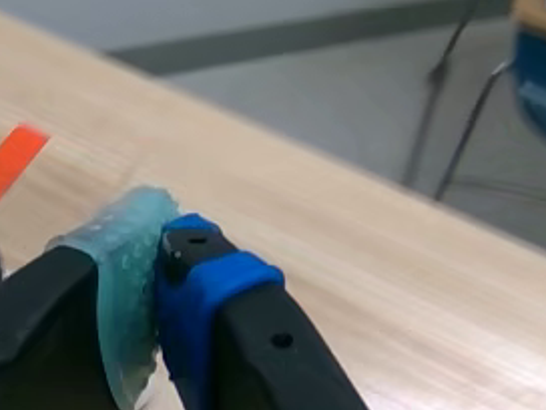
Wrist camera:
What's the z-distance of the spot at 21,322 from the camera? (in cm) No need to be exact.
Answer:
9
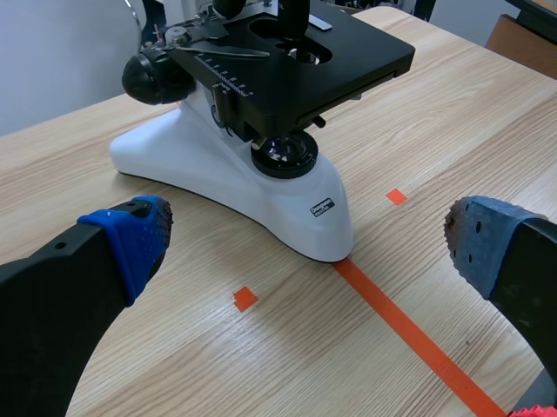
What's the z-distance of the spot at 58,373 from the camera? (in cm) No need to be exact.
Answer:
7
